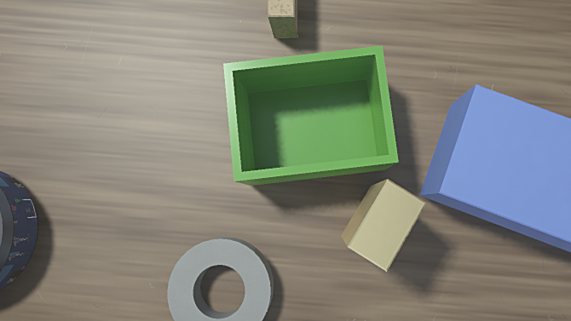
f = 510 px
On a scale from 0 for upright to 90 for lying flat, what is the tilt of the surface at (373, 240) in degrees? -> 90
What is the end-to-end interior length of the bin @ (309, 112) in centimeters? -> 8.1
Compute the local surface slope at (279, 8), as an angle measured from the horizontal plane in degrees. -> 0
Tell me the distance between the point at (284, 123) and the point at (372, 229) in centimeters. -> 12.0
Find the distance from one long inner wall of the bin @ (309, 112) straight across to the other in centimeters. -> 5.8
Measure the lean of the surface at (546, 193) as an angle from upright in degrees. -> 90
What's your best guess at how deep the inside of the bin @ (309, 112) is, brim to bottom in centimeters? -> 5.9
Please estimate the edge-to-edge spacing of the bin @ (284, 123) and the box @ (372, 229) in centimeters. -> 0.9
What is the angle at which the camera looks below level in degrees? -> 83
